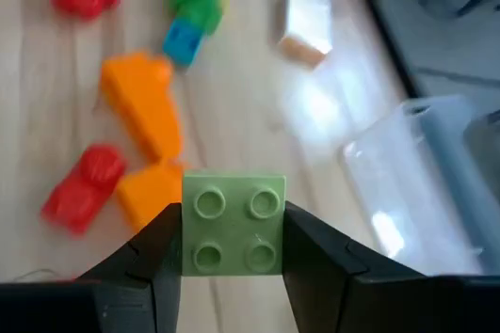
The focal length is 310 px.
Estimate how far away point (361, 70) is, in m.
0.431
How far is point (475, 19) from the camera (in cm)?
296.8
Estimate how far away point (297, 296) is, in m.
0.083
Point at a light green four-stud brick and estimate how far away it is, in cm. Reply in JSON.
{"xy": [233, 226], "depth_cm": 9.1}
